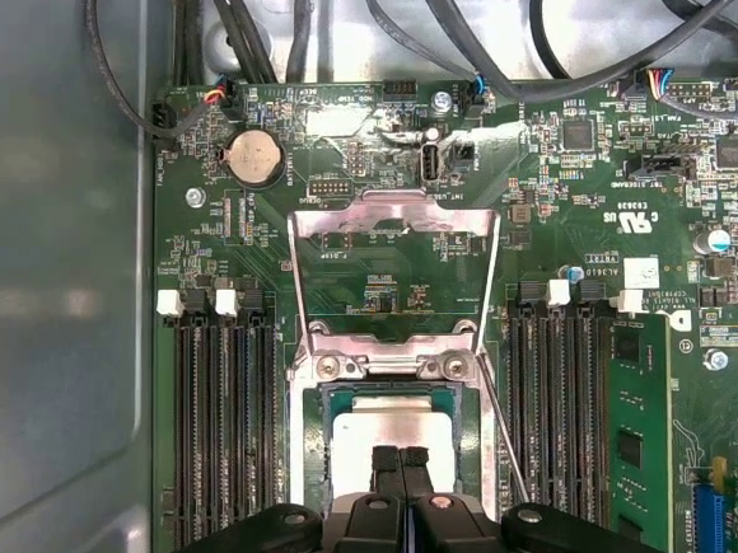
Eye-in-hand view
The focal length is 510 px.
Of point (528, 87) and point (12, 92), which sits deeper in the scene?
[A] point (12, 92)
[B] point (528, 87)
[B]

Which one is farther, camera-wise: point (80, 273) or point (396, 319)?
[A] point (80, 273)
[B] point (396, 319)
[B]

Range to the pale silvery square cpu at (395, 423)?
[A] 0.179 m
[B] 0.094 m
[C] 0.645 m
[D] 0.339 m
[A]

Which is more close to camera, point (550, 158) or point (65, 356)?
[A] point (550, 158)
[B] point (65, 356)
[B]

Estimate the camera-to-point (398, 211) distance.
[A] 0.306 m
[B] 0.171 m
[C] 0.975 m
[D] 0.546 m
[B]

